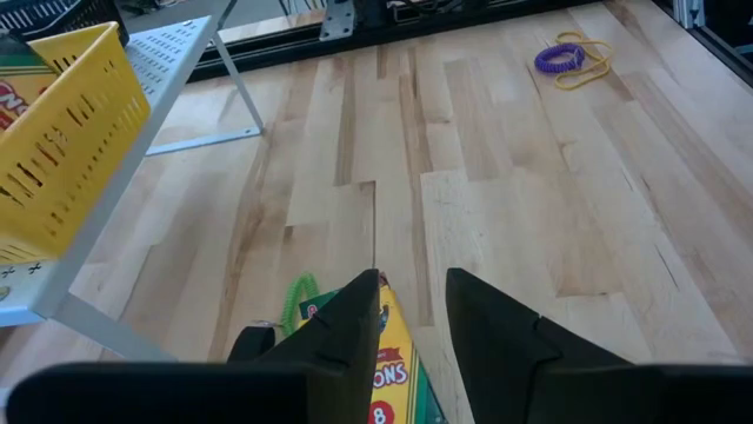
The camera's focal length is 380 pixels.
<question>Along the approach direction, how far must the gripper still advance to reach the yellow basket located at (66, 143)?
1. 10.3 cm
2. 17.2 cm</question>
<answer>1.</answer>
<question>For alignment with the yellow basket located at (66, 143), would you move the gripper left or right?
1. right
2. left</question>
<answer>2.</answer>
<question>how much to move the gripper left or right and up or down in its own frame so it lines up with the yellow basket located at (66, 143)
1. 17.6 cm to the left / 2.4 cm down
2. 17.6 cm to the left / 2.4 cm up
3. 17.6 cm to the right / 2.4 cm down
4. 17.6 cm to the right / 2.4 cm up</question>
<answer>2.</answer>
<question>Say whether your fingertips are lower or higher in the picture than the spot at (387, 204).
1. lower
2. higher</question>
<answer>1.</answer>
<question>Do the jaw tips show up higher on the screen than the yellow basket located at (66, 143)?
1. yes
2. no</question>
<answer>2.</answer>
